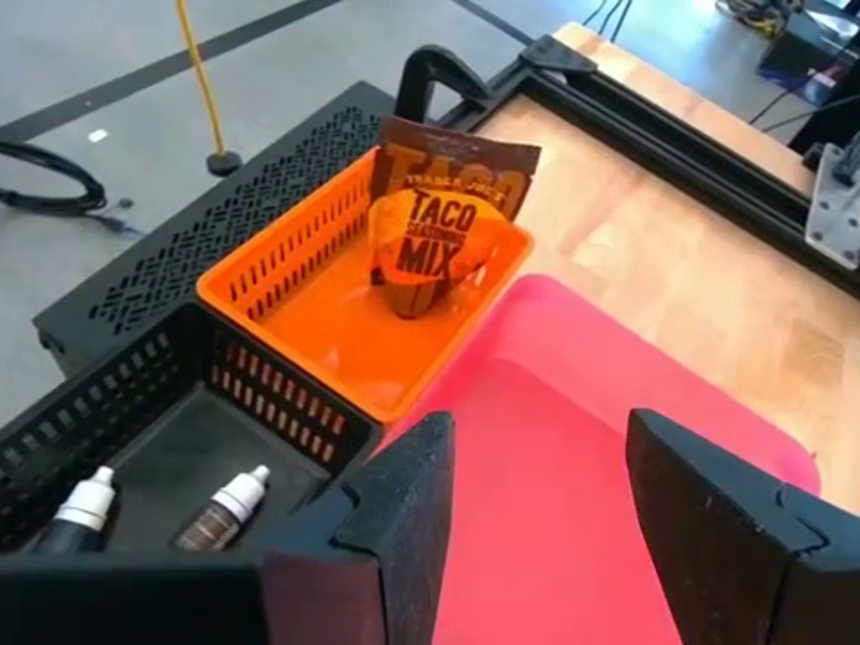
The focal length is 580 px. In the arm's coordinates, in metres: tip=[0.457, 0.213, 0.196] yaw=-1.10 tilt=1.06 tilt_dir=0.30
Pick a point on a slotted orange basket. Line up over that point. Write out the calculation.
Slotted orange basket: at (292, 307)
Spot straight below the gripper: (382, 637)
Offset right in the picture ≈ -0.071 m
Offset up in the picture ≈ 0.162 m
Picture right, in the arm's axes = (cos(yaw), sin(yaw)) = (cos(-1.10), sin(-1.10)) = (0.454, -0.891)
Picture up, in the arm's axes = (-sin(yaw), cos(yaw)) = (0.891, 0.454)
Move = offset right × picture right + offset up × picture up = -0.071 × (0.454, -0.891) + 0.162 × (0.891, 0.454) = (0.112, 0.137) m
Goal = tip + move = (0.457, 0.213) + (0.112, 0.137) = (0.569, 0.350) m
Distance to move = √(0.112² + 0.137²) = 0.177 m
Lined up before the move (within 0.02 m)? 0.177 ≥ 0.02, so no
